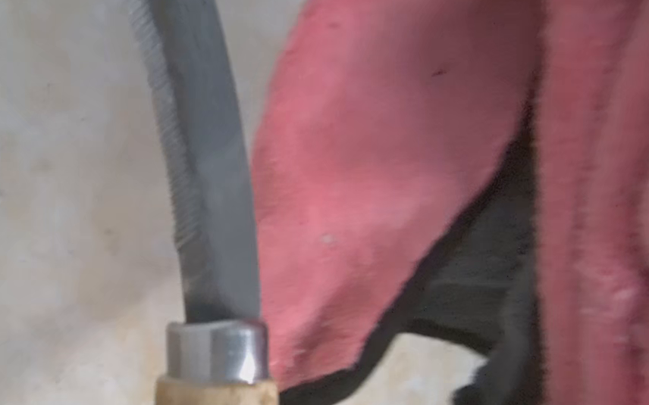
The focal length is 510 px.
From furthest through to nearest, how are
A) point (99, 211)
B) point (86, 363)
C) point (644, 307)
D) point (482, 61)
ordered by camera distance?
point (99, 211) > point (86, 363) > point (482, 61) > point (644, 307)

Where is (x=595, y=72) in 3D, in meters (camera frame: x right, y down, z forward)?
(0.046, -0.020, 0.113)

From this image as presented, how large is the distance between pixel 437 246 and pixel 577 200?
0.106ft

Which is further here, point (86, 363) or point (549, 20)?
point (86, 363)

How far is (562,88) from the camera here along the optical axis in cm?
11.6

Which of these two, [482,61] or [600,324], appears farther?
[482,61]

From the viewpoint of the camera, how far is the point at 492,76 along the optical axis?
13.2 centimetres

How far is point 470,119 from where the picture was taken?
0.133m

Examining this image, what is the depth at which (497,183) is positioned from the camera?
0.141m

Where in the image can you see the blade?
(198, 79)

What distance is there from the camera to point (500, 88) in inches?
5.22

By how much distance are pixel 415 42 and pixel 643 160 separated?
47mm

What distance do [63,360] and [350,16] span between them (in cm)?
14.5

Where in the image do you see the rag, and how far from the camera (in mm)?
[553, 159], 118 mm

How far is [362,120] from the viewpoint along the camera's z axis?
12.7cm

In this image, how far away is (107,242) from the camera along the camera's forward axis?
0.204m

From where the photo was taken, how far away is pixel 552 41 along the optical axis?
0.382 feet

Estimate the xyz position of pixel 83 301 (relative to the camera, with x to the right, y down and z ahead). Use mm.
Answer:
(-96, 36, 186)
